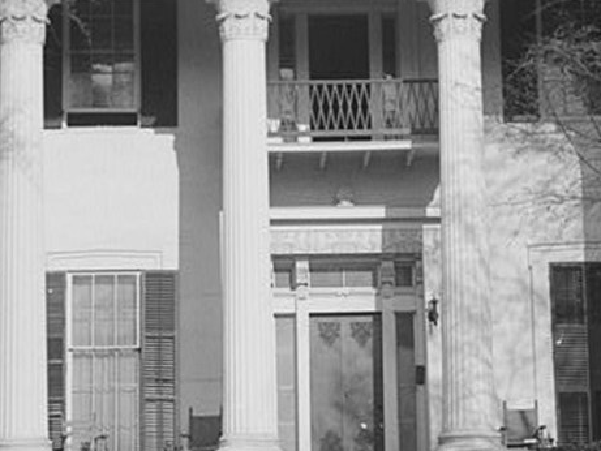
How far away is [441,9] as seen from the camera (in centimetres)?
2276

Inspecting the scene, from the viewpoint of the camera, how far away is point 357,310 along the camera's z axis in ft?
79.7

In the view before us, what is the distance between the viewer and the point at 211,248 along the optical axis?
24.1m

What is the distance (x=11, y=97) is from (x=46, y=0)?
1311mm

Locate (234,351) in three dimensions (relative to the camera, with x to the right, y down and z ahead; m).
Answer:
(-0.79, 1.49, 21.72)

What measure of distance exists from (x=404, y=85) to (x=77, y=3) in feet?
14.7

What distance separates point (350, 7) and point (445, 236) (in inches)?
160

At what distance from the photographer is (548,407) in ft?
78.2

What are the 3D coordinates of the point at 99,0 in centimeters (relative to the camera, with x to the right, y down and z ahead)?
(-268, -301, 2449)

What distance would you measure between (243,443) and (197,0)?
650 cm

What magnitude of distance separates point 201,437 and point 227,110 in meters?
4.03

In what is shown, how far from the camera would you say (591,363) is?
23964 mm

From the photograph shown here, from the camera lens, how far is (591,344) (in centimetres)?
2406

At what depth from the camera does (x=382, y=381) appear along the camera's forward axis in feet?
79.2

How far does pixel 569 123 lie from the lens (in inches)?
954

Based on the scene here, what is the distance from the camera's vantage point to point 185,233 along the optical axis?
951 inches

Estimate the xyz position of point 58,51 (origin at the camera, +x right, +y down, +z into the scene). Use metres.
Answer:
(-3.23, -2.32, 24.38)

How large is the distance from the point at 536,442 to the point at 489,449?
1.77m
